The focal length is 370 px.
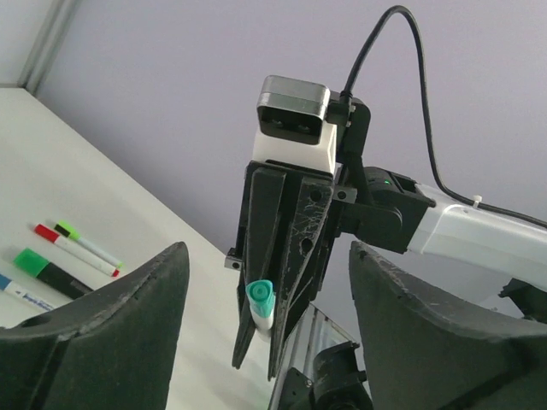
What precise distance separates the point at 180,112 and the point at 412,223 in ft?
1.788

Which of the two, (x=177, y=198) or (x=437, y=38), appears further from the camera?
(x=177, y=198)

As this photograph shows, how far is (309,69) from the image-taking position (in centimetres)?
66.5

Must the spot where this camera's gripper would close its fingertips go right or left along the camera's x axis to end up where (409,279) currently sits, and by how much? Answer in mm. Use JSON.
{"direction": "right", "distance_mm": 40}

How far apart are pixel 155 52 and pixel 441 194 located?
23.43 inches

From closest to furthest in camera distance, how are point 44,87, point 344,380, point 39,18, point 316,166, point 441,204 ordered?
point 316,166 → point 441,204 → point 344,380 → point 39,18 → point 44,87

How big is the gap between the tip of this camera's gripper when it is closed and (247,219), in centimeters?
11.5

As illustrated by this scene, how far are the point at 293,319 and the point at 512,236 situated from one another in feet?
0.768

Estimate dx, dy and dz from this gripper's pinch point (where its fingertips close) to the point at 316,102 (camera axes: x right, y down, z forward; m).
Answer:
(0.028, -0.080, 0.069)

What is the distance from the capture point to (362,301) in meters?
0.125

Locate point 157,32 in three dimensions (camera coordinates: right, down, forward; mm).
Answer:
(-220, -328, 693)

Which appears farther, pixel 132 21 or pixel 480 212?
pixel 132 21

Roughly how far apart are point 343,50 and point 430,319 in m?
0.653

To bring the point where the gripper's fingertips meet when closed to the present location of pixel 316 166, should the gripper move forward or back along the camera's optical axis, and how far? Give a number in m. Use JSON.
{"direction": "forward", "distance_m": 0.109}

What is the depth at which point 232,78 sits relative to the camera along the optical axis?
69.4 centimetres

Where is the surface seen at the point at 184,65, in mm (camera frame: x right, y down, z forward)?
(-171, -268, 703)

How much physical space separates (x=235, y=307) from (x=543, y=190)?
57.3 centimetres

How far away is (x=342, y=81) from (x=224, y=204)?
0.335 meters

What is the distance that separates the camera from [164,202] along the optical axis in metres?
0.789

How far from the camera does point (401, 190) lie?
12.94 inches

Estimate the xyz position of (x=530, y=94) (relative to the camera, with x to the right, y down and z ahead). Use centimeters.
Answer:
(42.1, -18.2, 59.8)

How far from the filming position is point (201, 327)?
21.70 inches

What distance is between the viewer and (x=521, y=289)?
0.400m

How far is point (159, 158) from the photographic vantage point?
764mm

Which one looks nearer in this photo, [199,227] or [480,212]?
[480,212]

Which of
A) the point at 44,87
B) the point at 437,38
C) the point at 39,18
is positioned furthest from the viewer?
the point at 44,87

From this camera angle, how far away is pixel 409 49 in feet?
2.038
